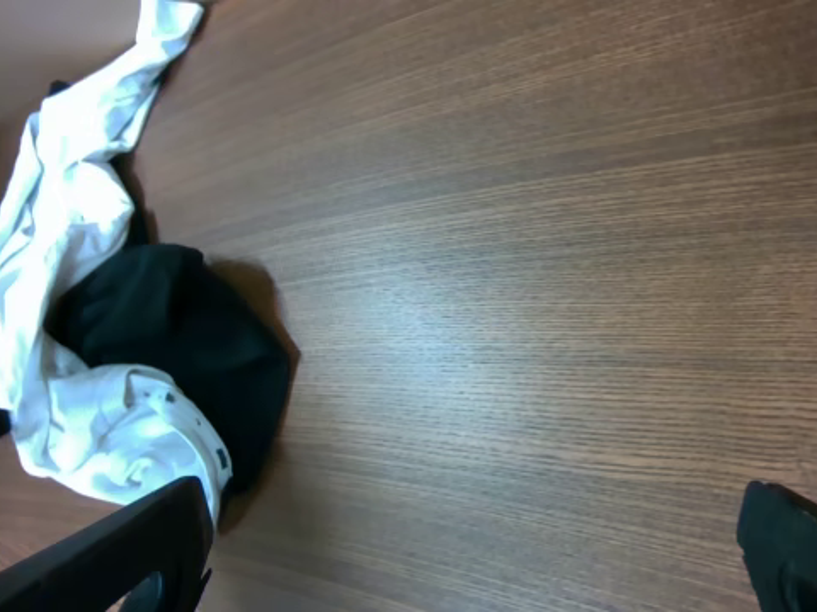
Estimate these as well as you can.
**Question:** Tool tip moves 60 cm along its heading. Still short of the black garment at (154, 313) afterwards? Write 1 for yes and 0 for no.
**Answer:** 0

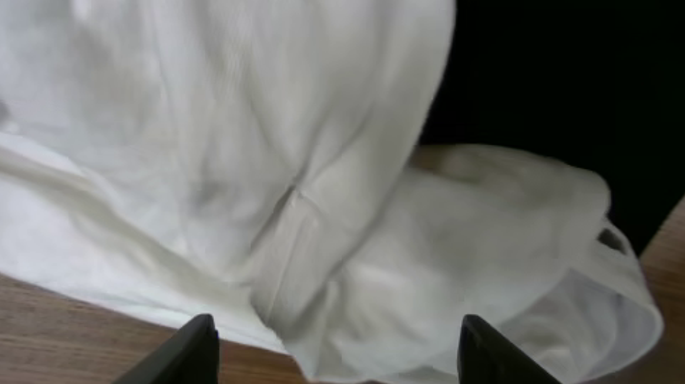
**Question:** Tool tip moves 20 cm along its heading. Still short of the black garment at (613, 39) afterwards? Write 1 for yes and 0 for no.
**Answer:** 0

